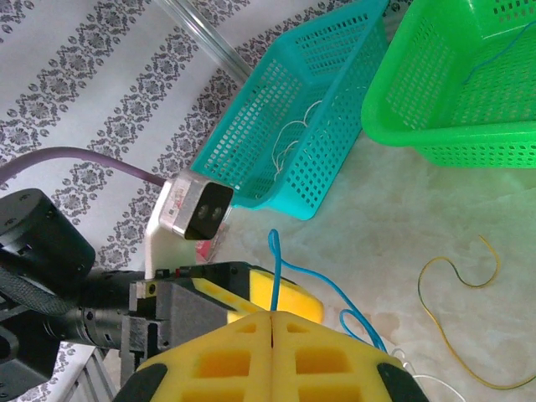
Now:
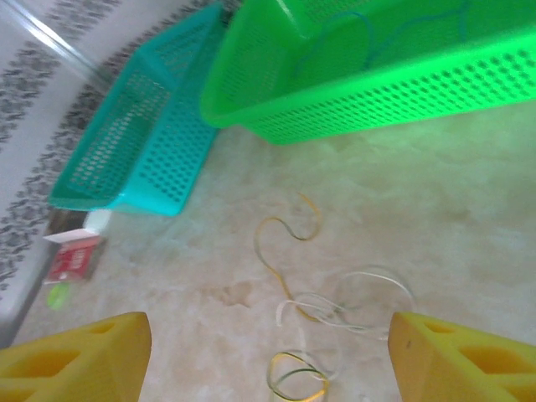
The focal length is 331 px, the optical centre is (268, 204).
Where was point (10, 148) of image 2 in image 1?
[151, 126]
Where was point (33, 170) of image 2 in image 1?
[166, 148]
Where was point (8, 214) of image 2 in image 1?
[143, 186]
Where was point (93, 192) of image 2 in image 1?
[221, 179]
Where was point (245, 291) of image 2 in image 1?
[391, 325]
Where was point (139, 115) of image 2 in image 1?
[271, 106]
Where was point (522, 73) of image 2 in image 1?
out of view
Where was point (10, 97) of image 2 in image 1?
[156, 79]
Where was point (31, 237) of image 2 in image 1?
hidden
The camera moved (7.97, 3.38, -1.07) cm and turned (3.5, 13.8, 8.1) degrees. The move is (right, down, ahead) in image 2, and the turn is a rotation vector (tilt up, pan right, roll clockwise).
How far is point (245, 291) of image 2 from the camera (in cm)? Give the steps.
In image 1: (391, 325)
Lens distortion: small
Without the rotation = (391, 325) rotated by (-3.5, -13.8, -8.1) degrees = (324, 328)
Disparity in x = 324 - 245 = 79 px
Pixels from centre = 324 - 268 = 56 px
Depth = (focal length * move right - pixels from centre * move ahead) / disparity = (331 * 7.97 - 56 * (-1.07)) / 79 = (2638.07 - (-59.92)) / 79 = 2697.99 / 79 = 34.2 cm
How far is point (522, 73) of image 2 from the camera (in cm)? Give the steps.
In image 1: out of view, so can't triangulate
Depth by eye: about 22.4 cm
